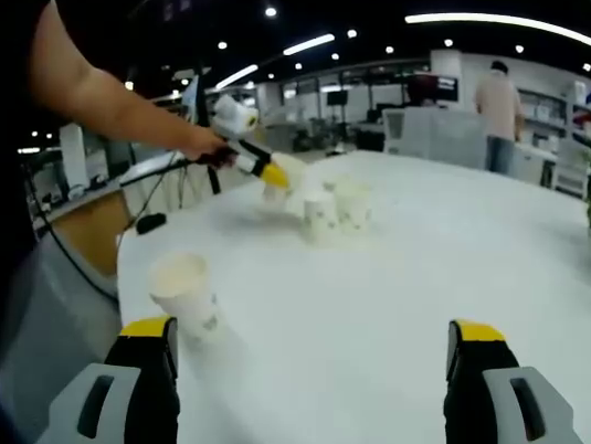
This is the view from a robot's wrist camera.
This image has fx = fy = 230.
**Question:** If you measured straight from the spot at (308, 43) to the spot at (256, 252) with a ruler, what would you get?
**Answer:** 4.76 meters

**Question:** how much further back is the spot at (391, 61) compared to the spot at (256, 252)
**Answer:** 3.84 meters

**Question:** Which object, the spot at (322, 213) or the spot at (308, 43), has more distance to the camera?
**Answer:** the spot at (308, 43)

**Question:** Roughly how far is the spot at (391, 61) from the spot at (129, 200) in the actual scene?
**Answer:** 5.76 meters

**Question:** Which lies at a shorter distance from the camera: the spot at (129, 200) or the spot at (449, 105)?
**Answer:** the spot at (129, 200)

